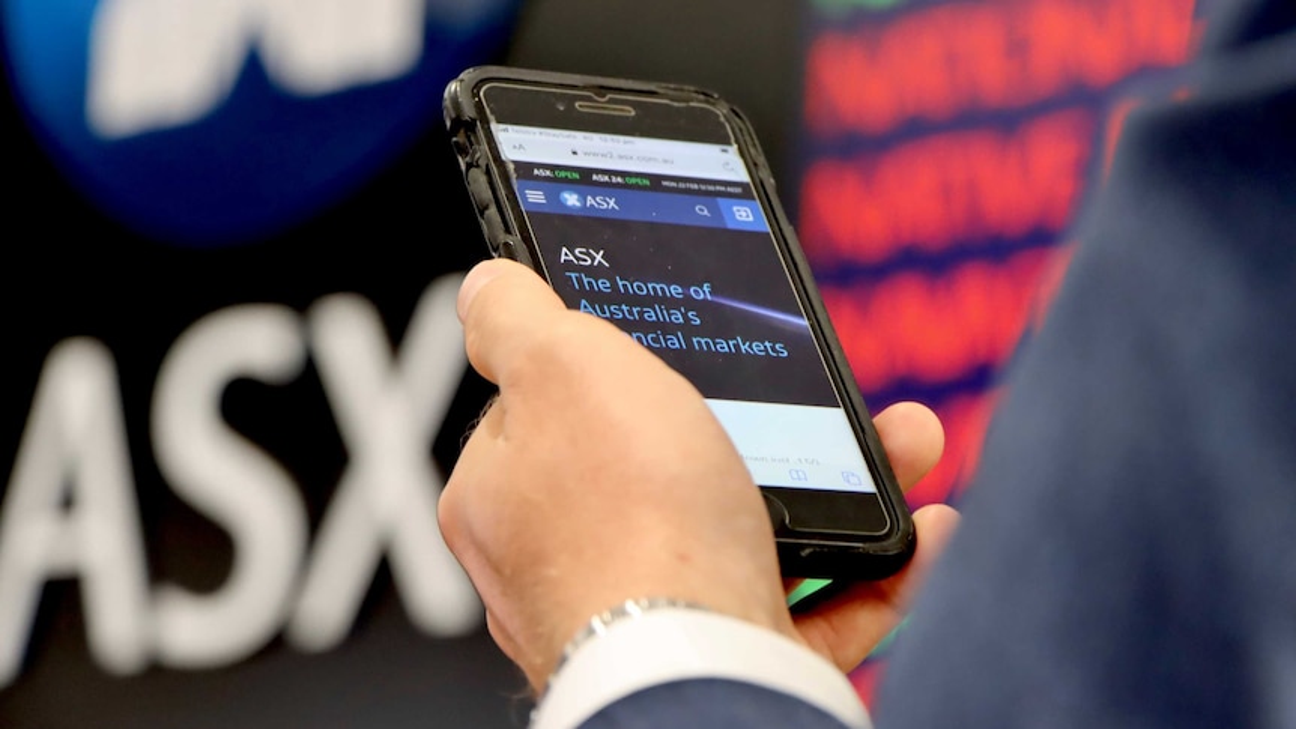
<question>What's the length of the vector from the smartphone seen at (689, 283) to the spot at pixel (1072, 372) (cm)? A rough figure will do. Tell me briefly.</question>
<answer>Best guess: 24 cm.</answer>
<question>The spot at pixel (112, 423) and the black phone case seen at (525, 251): distance (cm)? A rough figure will do. Tell me briefly.</question>
<answer>approx 23 cm</answer>
<question>The spot at pixel (112, 423) or the smartphone: which one is nearer the camera? Tell me briefly.</question>
<answer>The smartphone is nearer the lens.</answer>
<question>Quick sanity check: the black phone case more than 30 cm out from the camera? Reply YES or NO.</question>
<answer>YES.</answer>
<question>How far away from the viewer does the spot at pixel (1072, 372) sit (cm)? A rough figure will do. Tell me briefly.</question>
<answer>I'd estimate 28 cm.</answer>
<question>Between the spot at pixel (732, 175) and the spot at pixel (8, 603), which is nearer the lens? Tell me briefly.</question>
<answer>The spot at pixel (732, 175), by the look of it.</answer>
<question>If you stretched a string from the spot at pixel (8, 603) straight to the spot at pixel (732, 175), how long would it be (cm)? A rough figure will do. Tell me briefly.</question>
<answer>roughly 27 cm</answer>
